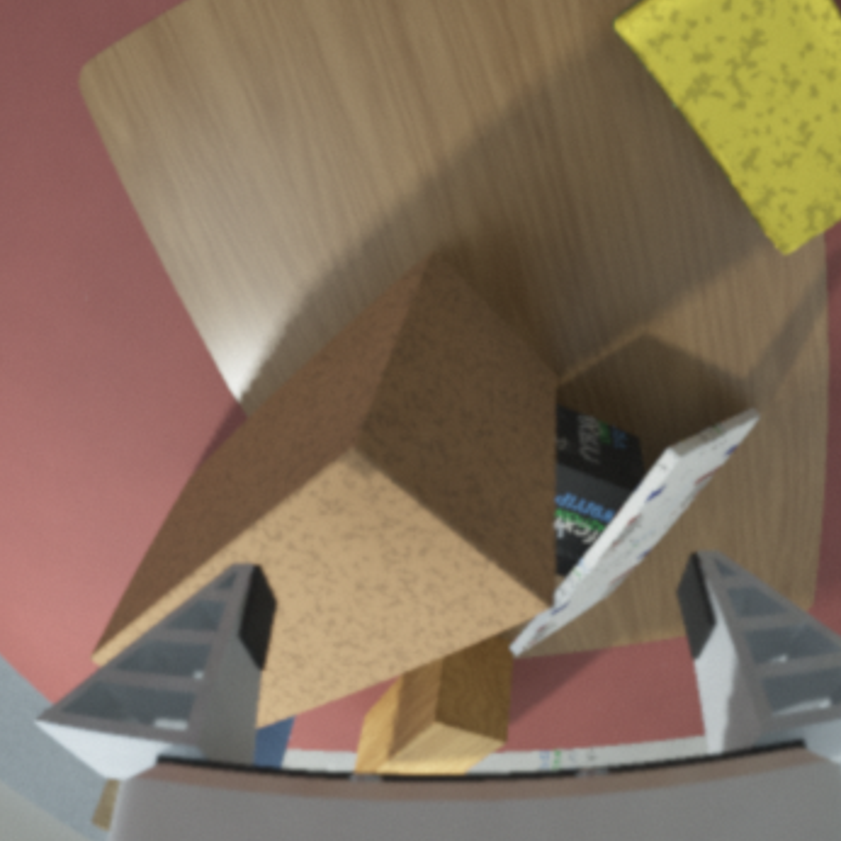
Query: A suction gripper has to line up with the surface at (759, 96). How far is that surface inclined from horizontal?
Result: 0°
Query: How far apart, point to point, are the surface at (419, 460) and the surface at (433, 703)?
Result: 0.214 m
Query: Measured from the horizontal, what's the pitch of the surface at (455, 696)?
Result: 90°
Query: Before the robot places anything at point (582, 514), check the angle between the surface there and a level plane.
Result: 0°
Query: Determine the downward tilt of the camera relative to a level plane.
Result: 52°
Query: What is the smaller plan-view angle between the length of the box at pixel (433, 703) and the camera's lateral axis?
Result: 67°
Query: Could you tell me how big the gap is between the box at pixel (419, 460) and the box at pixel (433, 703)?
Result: 0.091 m
